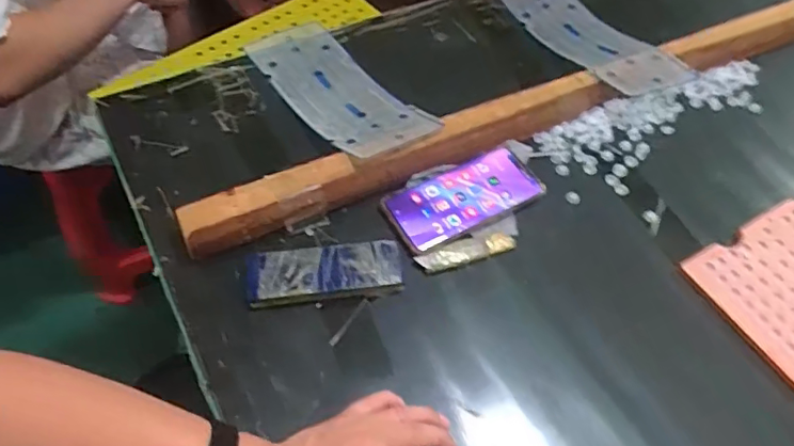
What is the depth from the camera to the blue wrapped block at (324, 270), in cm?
57.7
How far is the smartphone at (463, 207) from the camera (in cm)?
63.6
